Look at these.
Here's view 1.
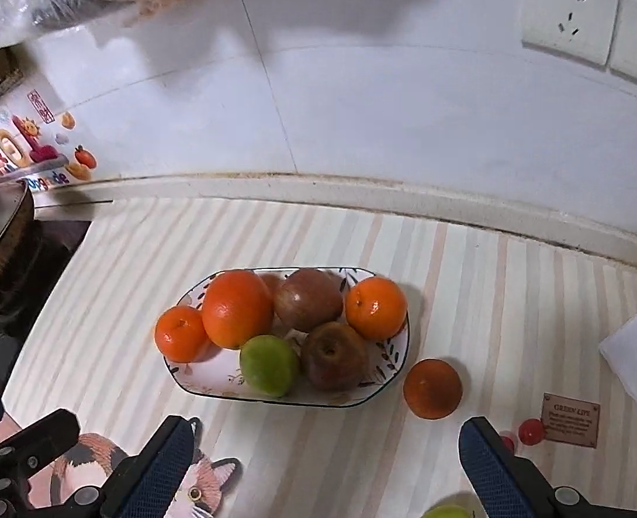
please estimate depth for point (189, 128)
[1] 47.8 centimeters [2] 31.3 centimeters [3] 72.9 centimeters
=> [1] 47.8 centimeters
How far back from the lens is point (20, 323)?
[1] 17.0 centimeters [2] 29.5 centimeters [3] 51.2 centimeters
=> [3] 51.2 centimeters
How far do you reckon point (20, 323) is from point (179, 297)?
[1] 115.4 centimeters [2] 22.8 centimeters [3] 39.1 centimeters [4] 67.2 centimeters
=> [3] 39.1 centimeters
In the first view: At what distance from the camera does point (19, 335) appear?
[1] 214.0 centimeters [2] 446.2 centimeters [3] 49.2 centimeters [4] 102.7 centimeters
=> [3] 49.2 centimeters
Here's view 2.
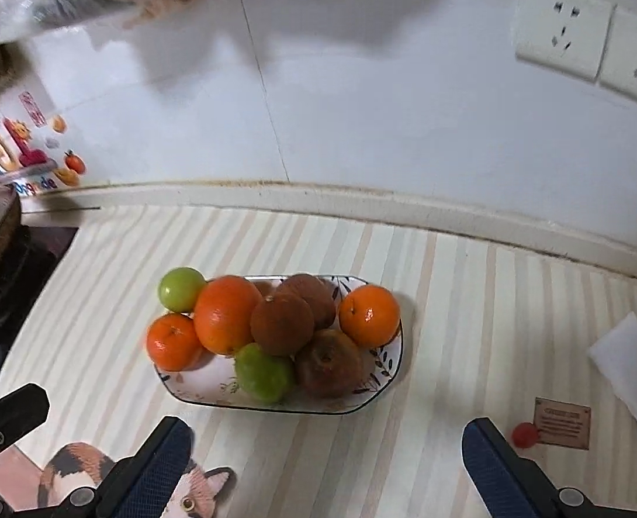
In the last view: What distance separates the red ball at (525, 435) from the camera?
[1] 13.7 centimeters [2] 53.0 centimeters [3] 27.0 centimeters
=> [3] 27.0 centimeters
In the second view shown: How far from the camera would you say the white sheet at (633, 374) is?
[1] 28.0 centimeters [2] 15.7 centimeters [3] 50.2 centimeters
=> [1] 28.0 centimeters
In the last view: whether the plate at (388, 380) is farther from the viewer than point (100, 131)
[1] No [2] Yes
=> [1] No
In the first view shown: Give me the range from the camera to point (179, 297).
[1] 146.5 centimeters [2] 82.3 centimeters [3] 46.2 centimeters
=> [3] 46.2 centimeters
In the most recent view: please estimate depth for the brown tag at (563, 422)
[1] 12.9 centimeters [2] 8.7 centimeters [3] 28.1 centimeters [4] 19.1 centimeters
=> [3] 28.1 centimeters
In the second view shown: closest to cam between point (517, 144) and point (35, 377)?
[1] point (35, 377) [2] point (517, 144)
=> [2] point (517, 144)
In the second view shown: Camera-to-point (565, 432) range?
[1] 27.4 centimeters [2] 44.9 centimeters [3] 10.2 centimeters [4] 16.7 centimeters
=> [1] 27.4 centimeters
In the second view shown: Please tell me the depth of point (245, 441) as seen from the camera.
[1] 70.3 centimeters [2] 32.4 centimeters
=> [2] 32.4 centimeters
